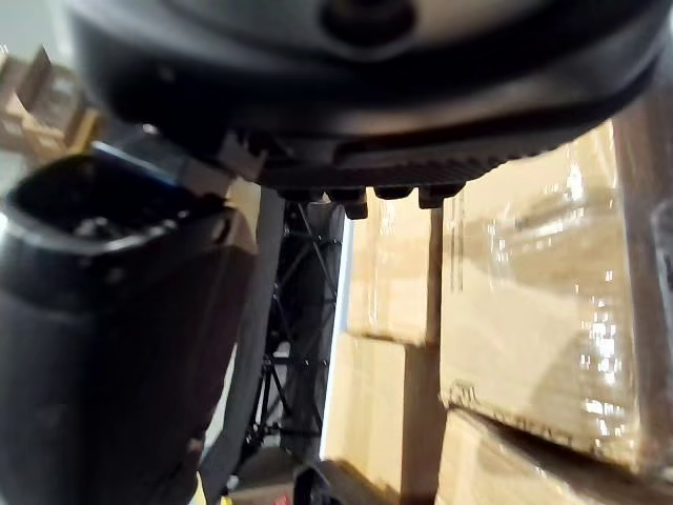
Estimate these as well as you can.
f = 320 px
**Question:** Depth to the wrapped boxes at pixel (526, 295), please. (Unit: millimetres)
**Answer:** 200 mm.

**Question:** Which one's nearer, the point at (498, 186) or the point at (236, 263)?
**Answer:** The point at (236, 263).

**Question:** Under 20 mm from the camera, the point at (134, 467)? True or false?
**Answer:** False.

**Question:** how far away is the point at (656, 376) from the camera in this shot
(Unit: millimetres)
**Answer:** 142 mm.

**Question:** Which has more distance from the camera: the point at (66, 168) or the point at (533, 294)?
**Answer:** The point at (533, 294).

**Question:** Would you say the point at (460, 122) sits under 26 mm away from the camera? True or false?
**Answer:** False.

